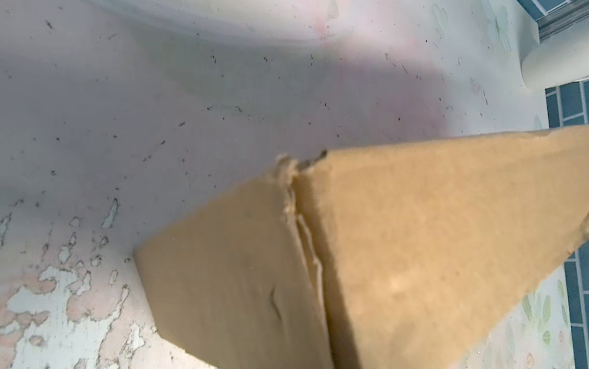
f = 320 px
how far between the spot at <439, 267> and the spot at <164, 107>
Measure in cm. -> Roughly 18.7 centimetres.
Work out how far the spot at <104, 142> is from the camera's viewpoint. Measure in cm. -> Roughly 18.9 centimetres.
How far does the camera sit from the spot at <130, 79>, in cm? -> Roughly 20.3 centimetres.
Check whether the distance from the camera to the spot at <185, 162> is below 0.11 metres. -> No.
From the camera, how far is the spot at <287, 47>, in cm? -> Roughly 27.5 centimetres.
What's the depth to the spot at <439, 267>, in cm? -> Roughly 7.8 centimetres.
